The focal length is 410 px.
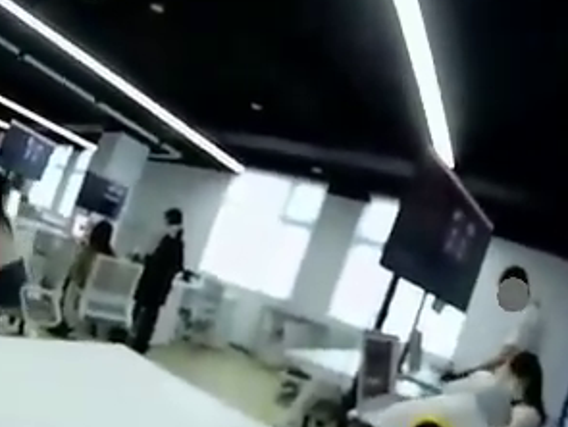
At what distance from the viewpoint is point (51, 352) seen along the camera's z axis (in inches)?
37.42

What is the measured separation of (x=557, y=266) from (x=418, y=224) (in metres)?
3.654

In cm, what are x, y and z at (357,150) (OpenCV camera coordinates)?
(76.1, -67.8, 430.5)

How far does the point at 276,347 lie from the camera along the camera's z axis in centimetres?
449.2

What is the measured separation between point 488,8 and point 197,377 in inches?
134.71

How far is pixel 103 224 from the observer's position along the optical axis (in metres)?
3.278

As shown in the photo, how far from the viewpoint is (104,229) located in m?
3.274

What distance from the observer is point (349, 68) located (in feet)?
9.931

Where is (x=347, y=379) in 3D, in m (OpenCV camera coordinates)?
(0.329, 0.915, 2.092)

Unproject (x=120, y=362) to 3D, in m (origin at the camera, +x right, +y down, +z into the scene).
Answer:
(-0.522, 0.417, 1.116)

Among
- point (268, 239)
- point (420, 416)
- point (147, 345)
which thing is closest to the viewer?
point (420, 416)

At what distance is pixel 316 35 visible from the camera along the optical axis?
2.775m

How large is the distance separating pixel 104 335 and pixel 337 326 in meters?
2.519

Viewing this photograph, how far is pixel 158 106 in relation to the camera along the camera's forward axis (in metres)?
4.329

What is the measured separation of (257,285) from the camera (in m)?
5.047

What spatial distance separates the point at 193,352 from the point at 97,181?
197.2 centimetres

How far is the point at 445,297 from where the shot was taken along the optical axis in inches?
46.33

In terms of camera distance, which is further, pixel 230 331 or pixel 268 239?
pixel 268 239

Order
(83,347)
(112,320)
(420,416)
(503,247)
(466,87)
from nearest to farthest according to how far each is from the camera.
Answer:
1. (420,416)
2. (83,347)
3. (466,87)
4. (112,320)
5. (503,247)

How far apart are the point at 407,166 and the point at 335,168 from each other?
0.908m

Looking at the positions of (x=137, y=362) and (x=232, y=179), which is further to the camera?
(x=232, y=179)

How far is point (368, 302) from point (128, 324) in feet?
8.692

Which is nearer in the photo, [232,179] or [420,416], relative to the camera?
[420,416]
